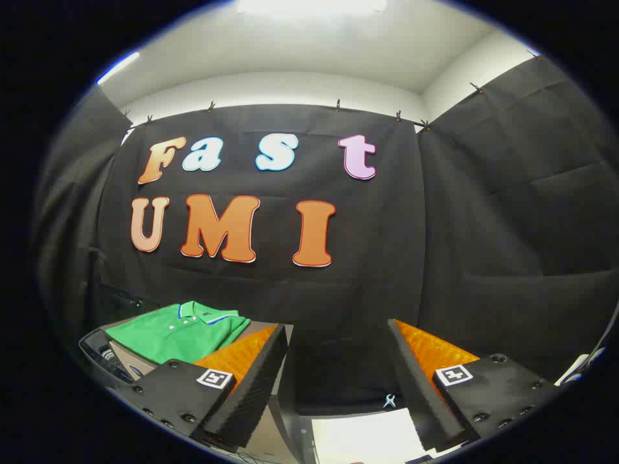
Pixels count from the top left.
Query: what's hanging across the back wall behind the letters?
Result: black fabric backdrop
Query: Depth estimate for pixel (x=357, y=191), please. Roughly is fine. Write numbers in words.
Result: One thousand one hundred twenty-five millimetres.
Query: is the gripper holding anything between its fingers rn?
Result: No, the fingers are open with nothing between them.
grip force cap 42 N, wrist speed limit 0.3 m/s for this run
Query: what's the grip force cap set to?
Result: 42 N
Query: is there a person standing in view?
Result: No, nobody is in view.
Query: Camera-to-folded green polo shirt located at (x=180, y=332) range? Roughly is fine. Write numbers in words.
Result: Three hundred seventy millimetres.
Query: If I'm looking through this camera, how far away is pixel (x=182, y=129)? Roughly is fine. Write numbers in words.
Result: One thousand one hundred fifty-four millimetres.
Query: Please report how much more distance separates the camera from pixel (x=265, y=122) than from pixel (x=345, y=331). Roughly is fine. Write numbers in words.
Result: One hundred seventy-five millimetres.
